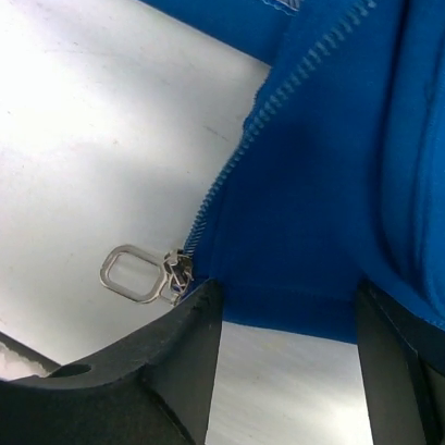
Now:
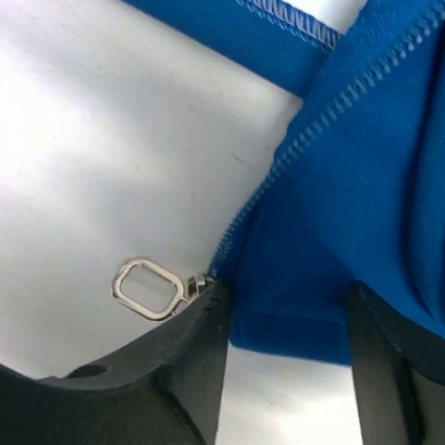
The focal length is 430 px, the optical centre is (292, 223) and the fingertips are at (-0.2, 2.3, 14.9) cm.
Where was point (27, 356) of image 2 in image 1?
[26, 326]
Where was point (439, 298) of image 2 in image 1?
[407, 266]
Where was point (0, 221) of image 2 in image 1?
out of view
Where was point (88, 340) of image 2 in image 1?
[80, 311]
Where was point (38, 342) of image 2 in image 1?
[35, 313]
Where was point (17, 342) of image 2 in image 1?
[16, 312]
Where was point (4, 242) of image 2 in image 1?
[0, 217]
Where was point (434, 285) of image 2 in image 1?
[403, 252]
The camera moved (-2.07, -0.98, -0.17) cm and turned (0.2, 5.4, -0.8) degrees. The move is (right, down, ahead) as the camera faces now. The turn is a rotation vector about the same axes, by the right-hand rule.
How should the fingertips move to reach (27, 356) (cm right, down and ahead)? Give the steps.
Same point in image 1: (26, 326)
Lens distortion: small
With the camera's turn undone = (26, 326) rotated by (-0.2, -5.4, 0.8) degrees = (-36, 330)
Shift in x = -36 - 27 = -63 px
Pixels from centre = -36 - 292 = -328 px
Depth = (focal length · move right - pixels from centre · move ahead) / shift = (430 · (-2.07) - (-328) · (-0.17)) / (-63) = (-890.1 - 55.76) / (-63) = -945.86 / (-63) = 15.0 cm
Right of the camera ≈ -9.4 cm
Down from the camera ≈ 4.7 cm
From the fingertips = (right, down, depth) - fingertips = (-9.4, 4.7, 15.0) - (-0.2, 2.3, 14.9) = (-9.2, 2.4, 0.1) cm
If I closed now, would that point be between the fingertips? no
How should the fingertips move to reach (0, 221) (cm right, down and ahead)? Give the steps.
Same point in image 1: out of view, so can't triangulate
Depth ≈ 13.5 cm
Right of the camera = (x - centre x) · depth / focal length = (0 - 292) · 13.5 / 430 = -9.2 cm
Down from the camera = (y - centre y) · depth / focal length = (221 - 223) · 13.5 / 430 = -0.1 cm
From the fingertips = (right, down, depth) - fingertips = (-9.2, -0.1, 13.5) - (-0.2, 2.3, 14.9) = (-9.0, -2.4, -1.4) cm
If I closed now, would that point be between the fingertips? no
